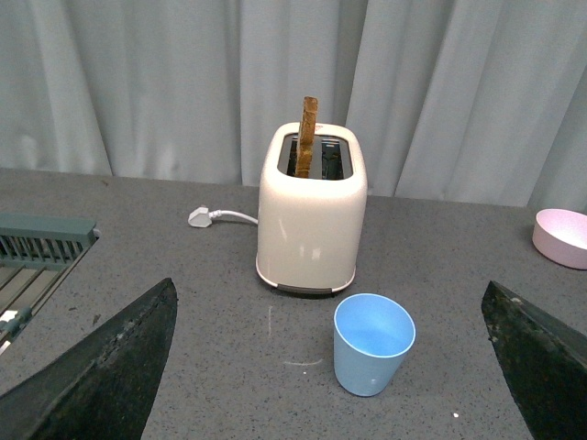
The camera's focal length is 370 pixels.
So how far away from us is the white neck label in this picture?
I can't tell, because I don't see any white neck label.
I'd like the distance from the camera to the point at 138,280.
about 49.9 centimetres
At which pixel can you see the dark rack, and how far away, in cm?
37,247, 59.9 centimetres
